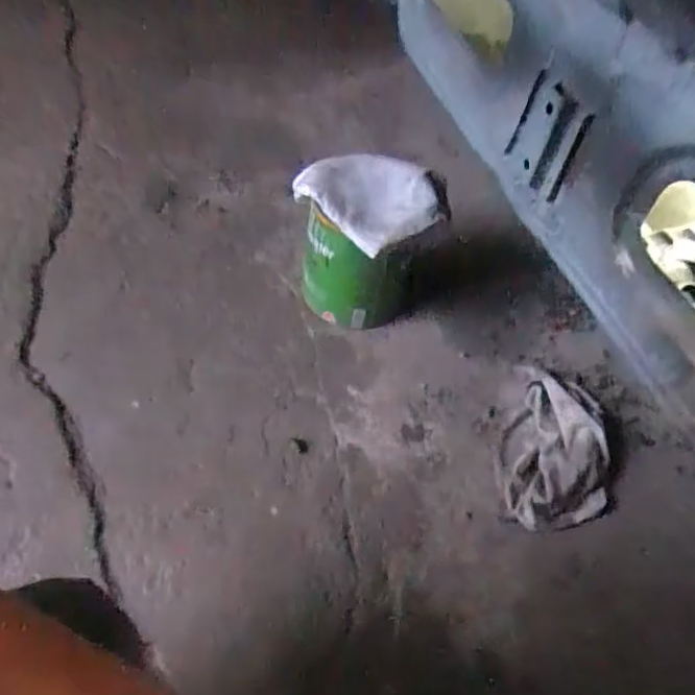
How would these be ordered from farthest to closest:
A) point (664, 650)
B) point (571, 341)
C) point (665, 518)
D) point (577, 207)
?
1. point (571, 341)
2. point (665, 518)
3. point (664, 650)
4. point (577, 207)

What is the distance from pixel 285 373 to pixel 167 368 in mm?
168

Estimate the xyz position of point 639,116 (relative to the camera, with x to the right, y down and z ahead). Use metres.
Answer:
(0.206, -0.163, 0.420)

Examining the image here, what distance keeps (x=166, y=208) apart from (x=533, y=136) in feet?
2.287

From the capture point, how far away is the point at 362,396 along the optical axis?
0.839 metres

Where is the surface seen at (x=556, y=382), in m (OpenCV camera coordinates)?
(0.296, 0.049, 0.840)

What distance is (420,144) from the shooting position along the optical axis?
128.5 centimetres

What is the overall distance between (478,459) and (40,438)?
57.1 cm

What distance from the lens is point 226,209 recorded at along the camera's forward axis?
102.5cm

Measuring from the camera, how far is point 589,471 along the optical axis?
0.764 meters

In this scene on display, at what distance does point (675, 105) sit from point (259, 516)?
1.955 ft

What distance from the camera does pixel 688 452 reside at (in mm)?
837

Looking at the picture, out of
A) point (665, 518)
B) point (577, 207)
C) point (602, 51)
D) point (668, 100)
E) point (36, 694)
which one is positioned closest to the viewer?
point (36, 694)

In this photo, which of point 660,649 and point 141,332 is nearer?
point 660,649

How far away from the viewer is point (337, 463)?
77.6 cm

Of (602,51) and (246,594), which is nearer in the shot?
(602,51)

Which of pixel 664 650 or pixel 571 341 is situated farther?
pixel 571 341

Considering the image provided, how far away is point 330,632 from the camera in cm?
66.6

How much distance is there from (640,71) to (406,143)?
0.896 m

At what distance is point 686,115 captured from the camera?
385 millimetres

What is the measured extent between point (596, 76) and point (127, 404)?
661mm

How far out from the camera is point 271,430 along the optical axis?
0.792 m

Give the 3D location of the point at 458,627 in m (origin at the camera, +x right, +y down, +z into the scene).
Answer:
(0.126, 0.318, 0.675)
